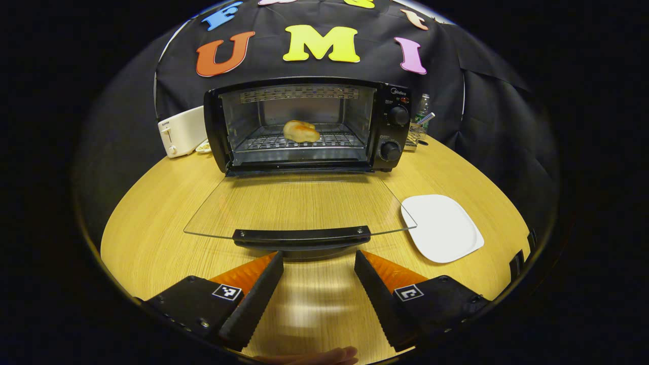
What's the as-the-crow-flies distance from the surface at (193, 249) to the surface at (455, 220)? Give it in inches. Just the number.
14.2
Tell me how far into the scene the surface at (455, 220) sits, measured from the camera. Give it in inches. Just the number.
6.9
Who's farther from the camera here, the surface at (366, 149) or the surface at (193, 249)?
surface at (366, 149)
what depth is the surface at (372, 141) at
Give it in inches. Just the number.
9.3
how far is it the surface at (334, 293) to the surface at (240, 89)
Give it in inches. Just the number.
11.6
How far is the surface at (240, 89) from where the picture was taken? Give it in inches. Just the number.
6.4
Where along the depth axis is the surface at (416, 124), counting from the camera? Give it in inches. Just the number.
13.2
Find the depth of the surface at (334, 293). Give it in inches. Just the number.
4.7
